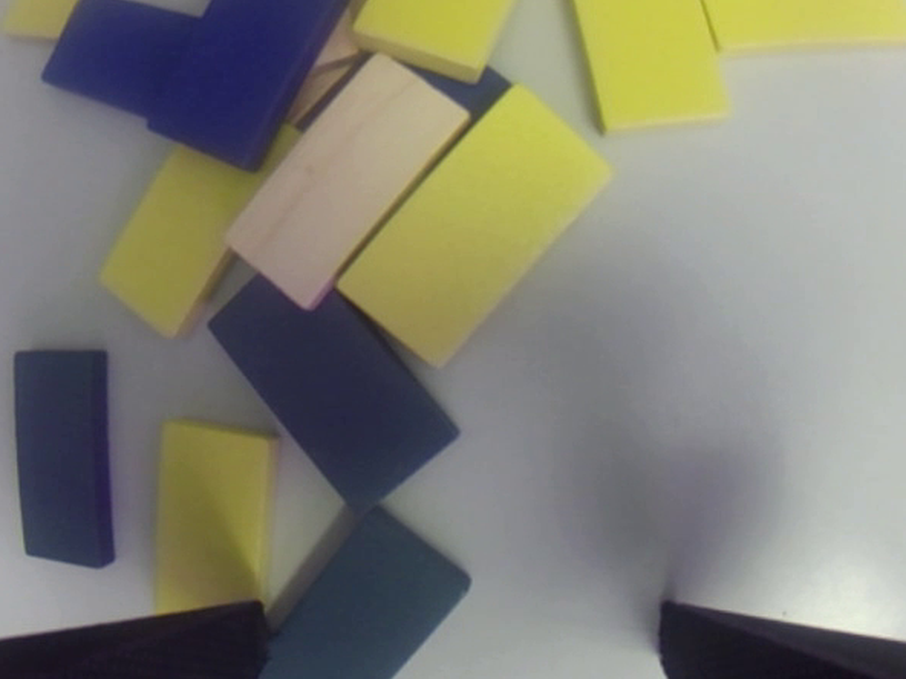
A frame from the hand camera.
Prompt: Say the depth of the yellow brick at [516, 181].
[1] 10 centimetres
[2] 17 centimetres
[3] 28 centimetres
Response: 1

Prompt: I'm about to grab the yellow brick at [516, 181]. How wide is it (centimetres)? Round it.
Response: 2 centimetres.

